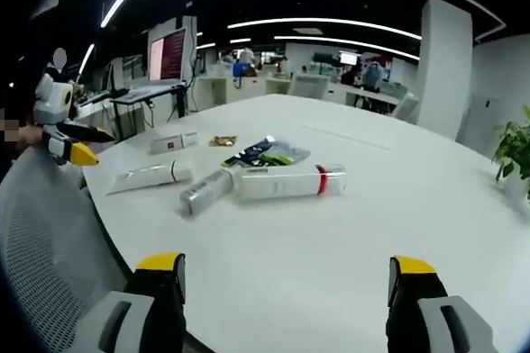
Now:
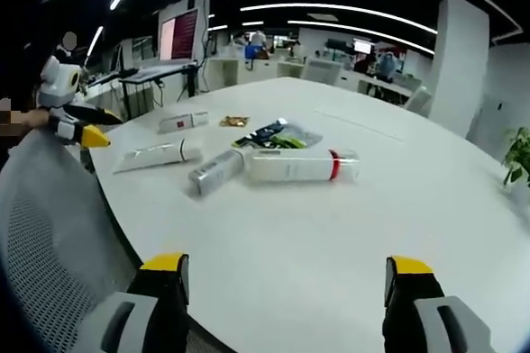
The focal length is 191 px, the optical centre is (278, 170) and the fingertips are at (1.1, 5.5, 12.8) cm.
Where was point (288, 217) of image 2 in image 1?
[278, 233]
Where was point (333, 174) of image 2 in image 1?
[320, 188]
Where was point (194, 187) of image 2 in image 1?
[185, 207]
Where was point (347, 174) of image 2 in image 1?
[334, 187]
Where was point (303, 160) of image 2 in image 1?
[291, 177]
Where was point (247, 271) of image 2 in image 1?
[240, 286]
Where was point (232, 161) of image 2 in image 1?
[221, 181]
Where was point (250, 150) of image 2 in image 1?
[238, 169]
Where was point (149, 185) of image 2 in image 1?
[141, 206]
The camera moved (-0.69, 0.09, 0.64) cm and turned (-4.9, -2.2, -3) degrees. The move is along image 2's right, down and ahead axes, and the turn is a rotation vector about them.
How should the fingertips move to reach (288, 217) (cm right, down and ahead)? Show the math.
Same point in image 1: (278, 233)
Lens distortion: small
Without the rotation = (278, 233) rotated by (4.9, 2.2, 3) degrees = (282, 215)
Disparity in x = 282 - 288 = -6 px, too small to triangulate
Depth by eye ≈ 22.8 cm
Right of the camera ≈ 1.2 cm
Down from the camera ≈ 5.8 cm
From the fingertips = (right, down, depth) - fingertips = (1.2, 5.8, 22.8) - (1.1, 5.5, 12.8) = (0.1, 0.3, 10.0) cm
Would the fingertips close on that exact spot? no
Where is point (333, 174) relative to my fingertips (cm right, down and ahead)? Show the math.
Same point in image 1: (320, 188)
Lens distortion: small
Without the rotation = (320, 188) rotated by (4.9, 2.2, 3) degrees = (327, 174)
Disparity in x = 327 - 333 = -6 px, too small to triangulate
Depth by eye ≈ 28.2 cm
Right of the camera = (x - centre x) * depth / focal length = (333 - 278) * 28.2 / 191 = 8.1 cm
Down from the camera = (y - centre y) * depth / focal length = (174 - 170) * 28.2 / 191 = 0.6 cm
From the fingertips = (right, down, depth) - fingertips = (8.1, 0.6, 28.2) - (1.1, 5.5, 12.8) = (7.0, -4.9, 15.4) cm
Would the fingertips close on that exact spot? no
